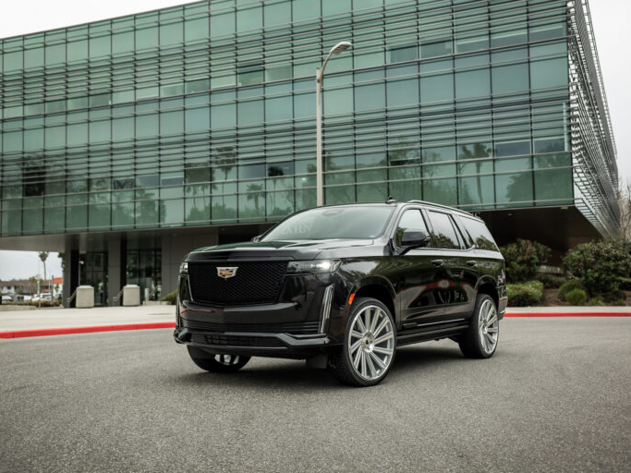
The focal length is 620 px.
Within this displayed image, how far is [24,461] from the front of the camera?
11.9 feet

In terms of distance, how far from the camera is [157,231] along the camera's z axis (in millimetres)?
37302

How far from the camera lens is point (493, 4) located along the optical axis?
2988 cm

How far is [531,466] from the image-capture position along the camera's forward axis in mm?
3598

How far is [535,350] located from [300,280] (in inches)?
198

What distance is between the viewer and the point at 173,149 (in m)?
35.8

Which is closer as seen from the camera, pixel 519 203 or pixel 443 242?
pixel 443 242

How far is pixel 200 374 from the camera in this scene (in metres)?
6.87

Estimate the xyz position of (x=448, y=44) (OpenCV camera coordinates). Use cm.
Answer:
(656, -946, 3073)

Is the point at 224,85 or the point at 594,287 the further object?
the point at 224,85

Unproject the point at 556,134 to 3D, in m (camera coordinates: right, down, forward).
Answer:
(10.91, -4.62, 28.25)

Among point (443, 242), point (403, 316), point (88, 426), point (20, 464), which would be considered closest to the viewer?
point (20, 464)

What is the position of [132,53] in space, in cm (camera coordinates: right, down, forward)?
(-1105, -1108, 3741)

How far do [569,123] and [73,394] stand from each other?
88.4ft

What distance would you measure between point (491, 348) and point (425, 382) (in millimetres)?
2549

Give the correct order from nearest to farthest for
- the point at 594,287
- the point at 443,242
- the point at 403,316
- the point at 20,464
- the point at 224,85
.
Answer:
the point at 20,464 < the point at 403,316 < the point at 443,242 < the point at 594,287 < the point at 224,85

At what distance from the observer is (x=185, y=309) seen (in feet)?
20.7

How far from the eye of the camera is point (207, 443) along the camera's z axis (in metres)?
4.03

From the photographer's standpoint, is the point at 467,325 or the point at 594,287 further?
the point at 594,287

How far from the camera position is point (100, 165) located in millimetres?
37450

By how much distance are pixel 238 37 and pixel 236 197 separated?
29.9 ft

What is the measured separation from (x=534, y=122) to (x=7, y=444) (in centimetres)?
2812

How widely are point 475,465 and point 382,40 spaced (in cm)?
3078
